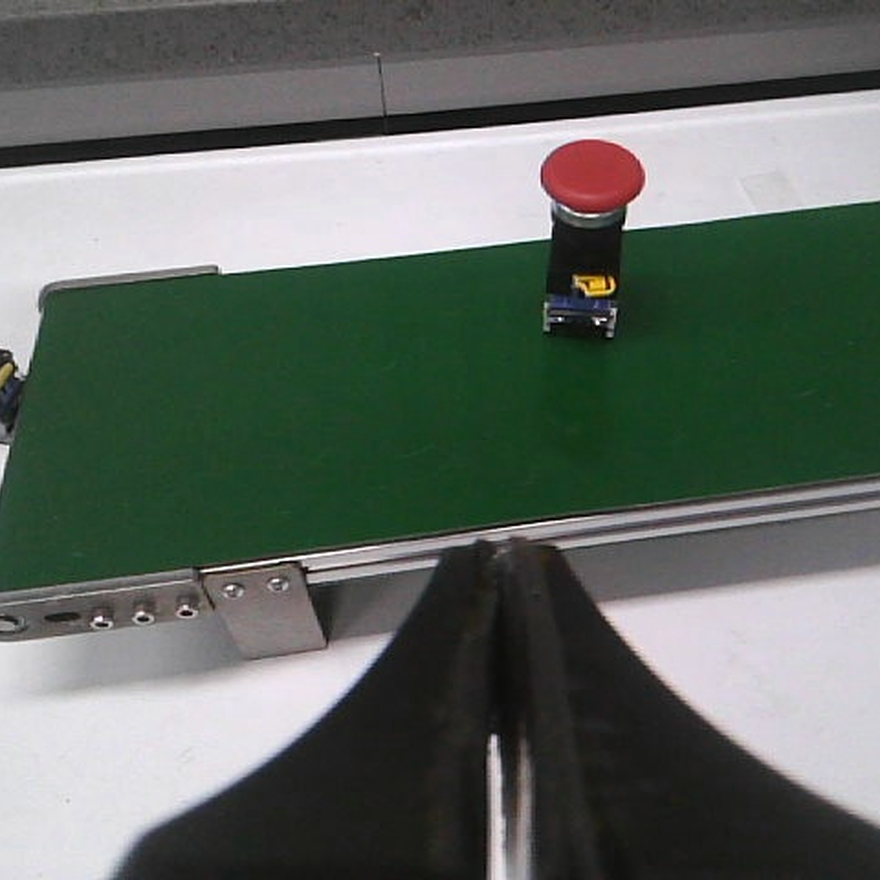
width across the red button seen at 589,175:
37 mm
estimated depth of the red button seen at 589,175:
331 mm
the green conveyor belt distance from lens:
355 mm
